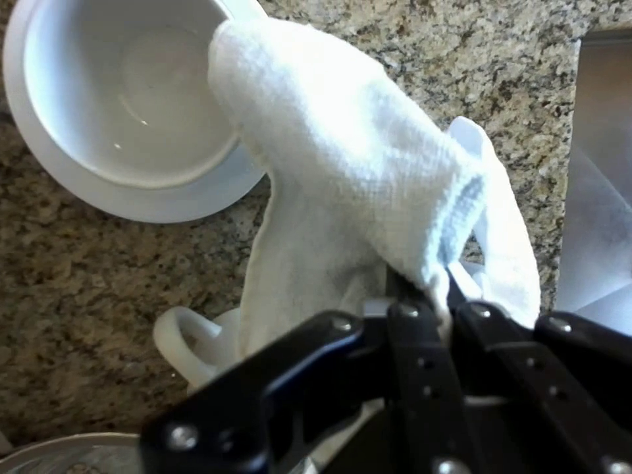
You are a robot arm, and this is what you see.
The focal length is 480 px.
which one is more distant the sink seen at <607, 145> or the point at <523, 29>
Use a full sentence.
Of the two, the sink seen at <607, 145> and the point at <523, 29>, the farther is the sink seen at <607, 145>.
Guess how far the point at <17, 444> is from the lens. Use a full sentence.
The point at <17, 444> lies at roughly 42.9 cm from the camera.
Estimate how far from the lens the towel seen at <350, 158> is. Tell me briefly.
The depth of the towel seen at <350, 158> is 14.6 cm.
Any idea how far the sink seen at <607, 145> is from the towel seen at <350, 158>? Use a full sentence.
The sink seen at <607, 145> and the towel seen at <350, 158> sit about 55.3 cm from each other.
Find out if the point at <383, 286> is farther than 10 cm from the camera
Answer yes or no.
Yes
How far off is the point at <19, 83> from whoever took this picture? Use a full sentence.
In this image, the depth of the point at <19, 83> is roughly 32.1 cm.
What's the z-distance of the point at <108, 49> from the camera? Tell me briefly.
The camera depth at the point at <108, 49> is 31.3 cm.
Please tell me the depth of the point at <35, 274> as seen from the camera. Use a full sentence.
In camera coordinates, the point at <35, 274> has a depth of 38.1 cm.
